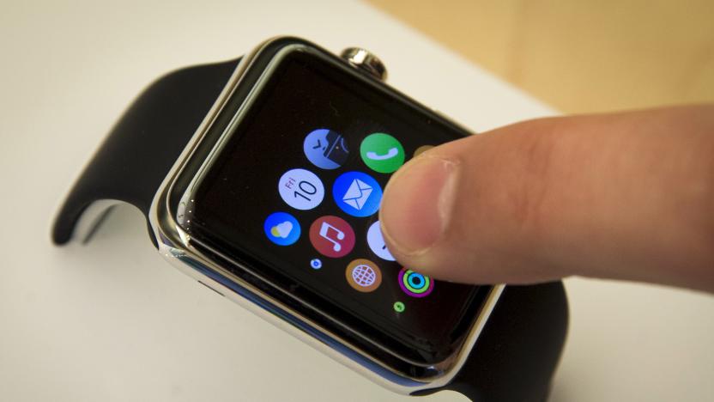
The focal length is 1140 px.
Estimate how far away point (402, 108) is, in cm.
16.3
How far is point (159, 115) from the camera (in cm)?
16.3
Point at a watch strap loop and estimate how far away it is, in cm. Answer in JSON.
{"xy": [143, 145], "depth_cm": 16.1}
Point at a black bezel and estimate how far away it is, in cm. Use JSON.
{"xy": [275, 283], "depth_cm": 15.1}
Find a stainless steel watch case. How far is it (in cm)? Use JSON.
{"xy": [257, 297], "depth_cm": 15.1}
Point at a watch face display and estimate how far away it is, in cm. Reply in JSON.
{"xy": [328, 204], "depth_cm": 15.6}
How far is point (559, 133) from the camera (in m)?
0.126
